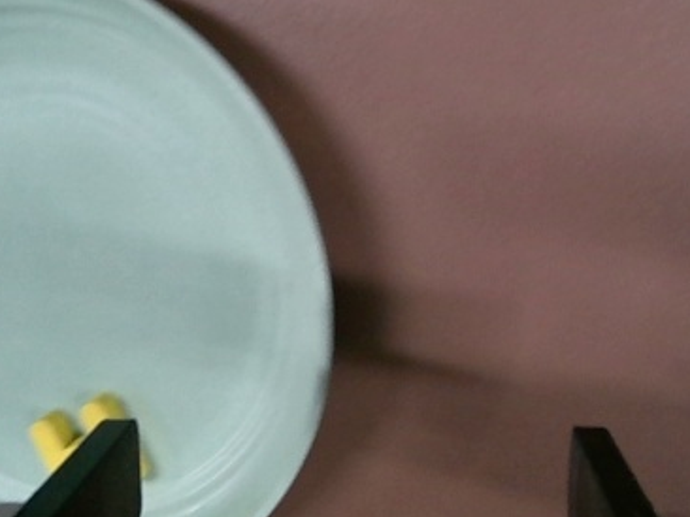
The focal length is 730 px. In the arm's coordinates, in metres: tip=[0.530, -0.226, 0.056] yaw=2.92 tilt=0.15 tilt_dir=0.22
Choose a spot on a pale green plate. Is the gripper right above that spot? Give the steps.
Pale green plate: at (49, 206)
Where the gripper would land: (396, 356)
Gap right in the picture ≈ -0.109 m
Gap up in the picture ≈ 0.047 m
Picture right, in the arm's axes = (cos(yaw), sin(yaw)) = (cos(2.92), sin(2.92)) = (-0.976, 0.220)
Picture up, in the arm's axes = (-sin(yaw), cos(yaw)) = (-0.220, -0.976)
Move = gap right × picture right + gap up × picture up = -0.109 × (-0.976, 0.220) + 0.047 × (-0.220, -0.976) = (0.096, -0.070) m
Goal = tip + move = (0.530, -0.226) + (0.096, -0.070) = (0.626, -0.296) m
Length of the move = √(0.096² + (-0.070)²) = 0.119 m
Lined up (within 0.02 m)? 0.119 ≥ 0.02, so no
